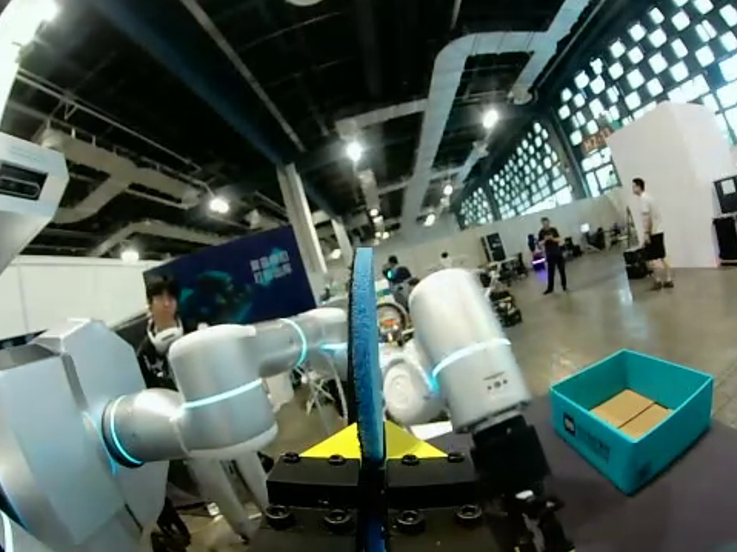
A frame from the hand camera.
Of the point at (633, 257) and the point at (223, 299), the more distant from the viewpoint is the point at (633, 257).
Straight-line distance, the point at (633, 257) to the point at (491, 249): 3.2 m.
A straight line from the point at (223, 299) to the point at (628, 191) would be 6.2 m long.
